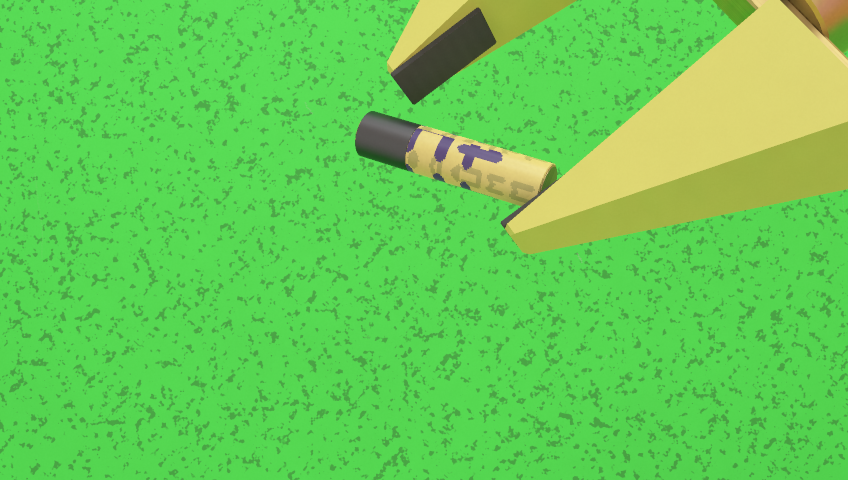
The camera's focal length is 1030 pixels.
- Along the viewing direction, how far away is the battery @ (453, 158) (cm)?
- 21.7 cm
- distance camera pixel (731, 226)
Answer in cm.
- 42.5 cm
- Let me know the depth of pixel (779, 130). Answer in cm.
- 18.6 cm
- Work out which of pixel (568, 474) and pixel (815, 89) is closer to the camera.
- Pixel (815, 89)
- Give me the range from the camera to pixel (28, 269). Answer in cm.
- 42.3 cm
